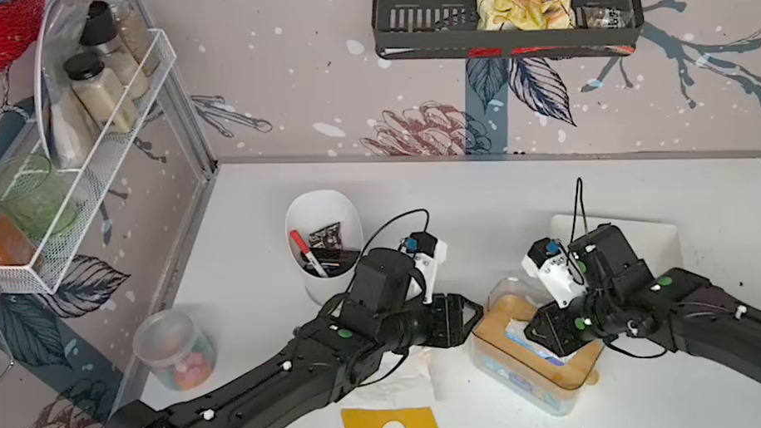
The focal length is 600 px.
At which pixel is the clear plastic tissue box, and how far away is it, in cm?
(504, 373), 90.1 cm
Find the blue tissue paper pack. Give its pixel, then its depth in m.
(504, 371), 0.897 m
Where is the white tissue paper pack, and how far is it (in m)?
(407, 383), 0.854 m
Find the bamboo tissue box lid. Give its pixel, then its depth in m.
(502, 308), 0.942 m
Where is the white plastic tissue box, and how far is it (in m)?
(658, 243), 1.031 m
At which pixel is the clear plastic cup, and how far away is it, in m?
(180, 351), 0.869 m
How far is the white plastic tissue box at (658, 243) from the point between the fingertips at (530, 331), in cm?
31.0
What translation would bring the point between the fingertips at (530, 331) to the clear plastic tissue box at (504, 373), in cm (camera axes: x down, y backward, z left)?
7.0, -3.3, 3.5
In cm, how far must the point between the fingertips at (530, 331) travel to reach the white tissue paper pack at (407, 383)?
19.0
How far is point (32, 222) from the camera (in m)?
0.676
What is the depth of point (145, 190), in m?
1.082
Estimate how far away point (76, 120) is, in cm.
74.9
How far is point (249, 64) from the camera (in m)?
1.111
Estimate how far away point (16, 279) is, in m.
0.640
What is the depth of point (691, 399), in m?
0.912
